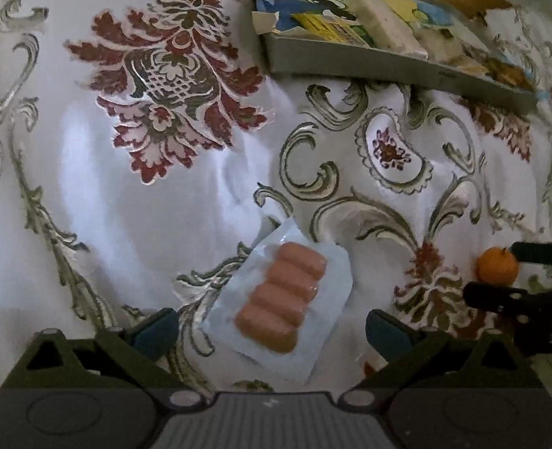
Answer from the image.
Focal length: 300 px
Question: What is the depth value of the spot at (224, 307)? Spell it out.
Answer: Sixteen centimetres.

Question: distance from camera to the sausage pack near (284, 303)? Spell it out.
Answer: Sixteen centimetres.

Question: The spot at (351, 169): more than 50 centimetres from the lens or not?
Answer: Nope.

